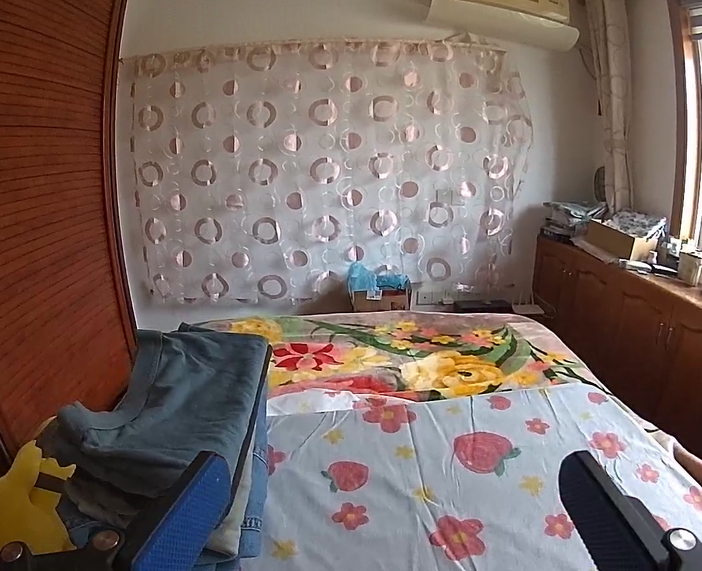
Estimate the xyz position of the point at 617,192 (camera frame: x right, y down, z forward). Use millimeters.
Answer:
(1413, -569, 1770)

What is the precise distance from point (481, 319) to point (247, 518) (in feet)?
4.561

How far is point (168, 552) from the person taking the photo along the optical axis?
0.067 metres

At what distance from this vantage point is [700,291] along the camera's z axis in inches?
47.29

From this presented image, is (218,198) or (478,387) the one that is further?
(218,198)

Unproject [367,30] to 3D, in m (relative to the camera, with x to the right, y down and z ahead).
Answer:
(0.044, -1.364, 1.796)

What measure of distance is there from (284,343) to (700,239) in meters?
2.008

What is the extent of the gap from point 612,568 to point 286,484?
37.2cm

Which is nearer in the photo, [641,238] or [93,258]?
[93,258]

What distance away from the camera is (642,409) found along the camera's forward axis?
1301 millimetres

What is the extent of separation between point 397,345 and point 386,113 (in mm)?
1267

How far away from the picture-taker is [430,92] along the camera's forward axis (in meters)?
1.899

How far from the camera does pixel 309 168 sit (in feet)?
6.501

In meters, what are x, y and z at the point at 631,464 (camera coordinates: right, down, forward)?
(0.336, 0.205, 0.353)

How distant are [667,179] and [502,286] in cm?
115.6

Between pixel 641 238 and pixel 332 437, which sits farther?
pixel 641 238

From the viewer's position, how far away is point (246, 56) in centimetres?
178.3

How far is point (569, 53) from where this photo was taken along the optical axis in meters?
1.851

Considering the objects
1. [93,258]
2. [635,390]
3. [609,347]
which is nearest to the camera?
[93,258]

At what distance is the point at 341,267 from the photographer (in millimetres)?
2134

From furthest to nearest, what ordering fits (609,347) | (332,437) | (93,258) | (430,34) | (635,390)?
(430,34), (609,347), (635,390), (93,258), (332,437)

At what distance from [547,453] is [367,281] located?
168.1 cm

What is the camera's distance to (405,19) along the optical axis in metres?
1.781
